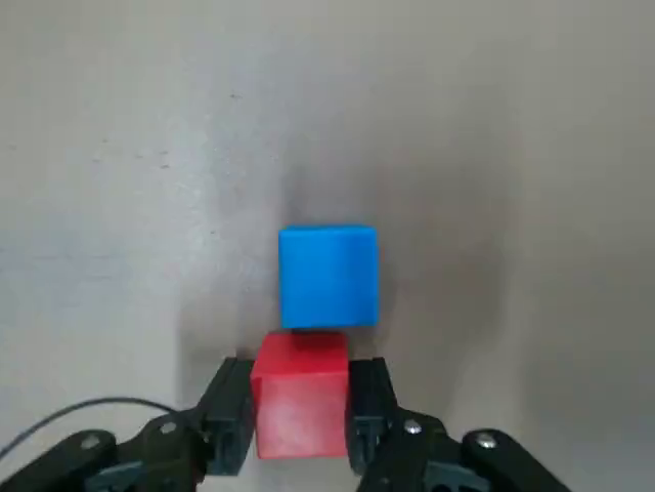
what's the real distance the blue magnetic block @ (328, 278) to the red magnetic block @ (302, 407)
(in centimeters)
Approximately 4.4 centimeters.
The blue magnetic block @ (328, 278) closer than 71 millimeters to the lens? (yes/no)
No.
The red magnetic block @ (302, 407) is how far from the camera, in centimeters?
It's roughly 13.0 centimeters from the lens.
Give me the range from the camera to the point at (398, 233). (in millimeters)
It's about 172 millimeters away.
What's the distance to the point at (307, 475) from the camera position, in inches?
Looks like 7.2 inches.
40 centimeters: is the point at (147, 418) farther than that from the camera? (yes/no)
No.
